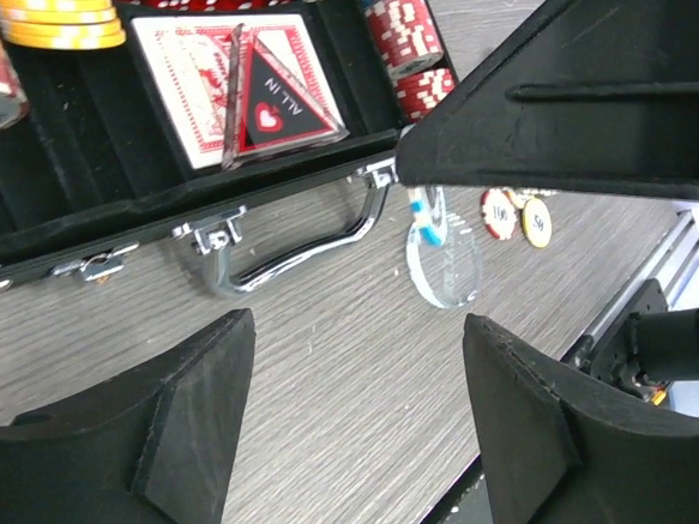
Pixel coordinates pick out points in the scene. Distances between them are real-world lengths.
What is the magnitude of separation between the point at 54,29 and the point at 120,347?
11.7 centimetres

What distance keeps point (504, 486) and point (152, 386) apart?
7.2 centimetres

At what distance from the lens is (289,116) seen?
9.44 inches

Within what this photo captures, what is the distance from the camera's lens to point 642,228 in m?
0.569

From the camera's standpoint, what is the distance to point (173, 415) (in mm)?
89

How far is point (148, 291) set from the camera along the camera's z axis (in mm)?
218

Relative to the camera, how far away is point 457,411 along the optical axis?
1.052 ft

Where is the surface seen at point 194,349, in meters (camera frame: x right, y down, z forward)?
(-0.033, 0.019, 0.111)

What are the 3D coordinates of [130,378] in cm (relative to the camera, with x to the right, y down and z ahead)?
(-4.0, 2.1, 9.5)

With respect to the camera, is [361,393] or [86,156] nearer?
[86,156]

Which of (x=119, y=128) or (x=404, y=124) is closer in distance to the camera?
(x=119, y=128)

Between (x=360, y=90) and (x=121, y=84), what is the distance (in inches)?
5.59

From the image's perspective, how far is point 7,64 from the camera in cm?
16.4

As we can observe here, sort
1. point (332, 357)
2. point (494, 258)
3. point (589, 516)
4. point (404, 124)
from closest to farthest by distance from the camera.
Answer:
point (589, 516)
point (332, 357)
point (404, 124)
point (494, 258)

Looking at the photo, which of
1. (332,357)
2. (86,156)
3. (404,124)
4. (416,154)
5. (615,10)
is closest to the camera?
(615,10)

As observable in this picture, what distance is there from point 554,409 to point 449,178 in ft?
0.257

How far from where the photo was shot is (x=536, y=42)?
0.126 meters

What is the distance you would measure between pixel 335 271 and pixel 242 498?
119 mm

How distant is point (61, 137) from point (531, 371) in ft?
0.610

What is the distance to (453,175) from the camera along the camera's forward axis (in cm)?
14.0

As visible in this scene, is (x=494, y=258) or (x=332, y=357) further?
(x=494, y=258)

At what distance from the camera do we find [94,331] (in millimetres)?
202

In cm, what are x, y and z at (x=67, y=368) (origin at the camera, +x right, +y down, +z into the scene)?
(-10.4, 3.9, 19.4)
